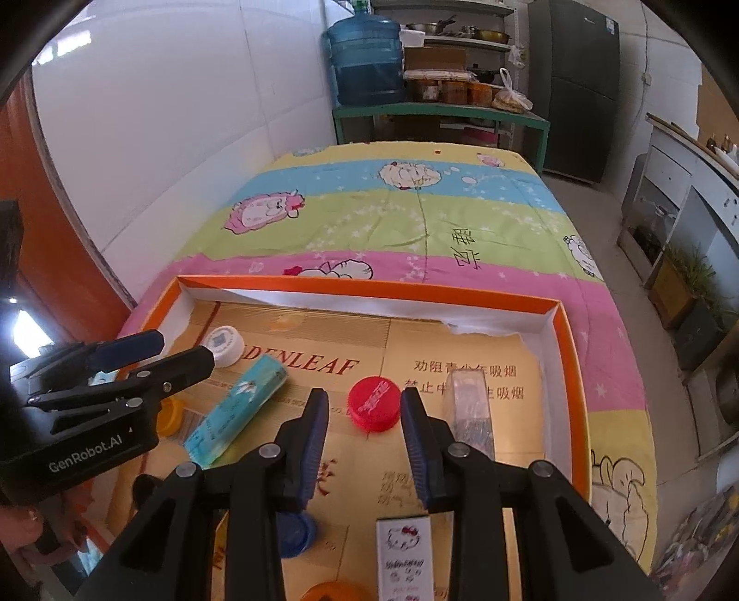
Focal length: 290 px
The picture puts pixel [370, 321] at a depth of 7.7 in.
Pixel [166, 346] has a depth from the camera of 7.7 in.
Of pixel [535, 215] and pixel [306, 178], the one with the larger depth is pixel [306, 178].
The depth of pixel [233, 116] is 14.3 in.
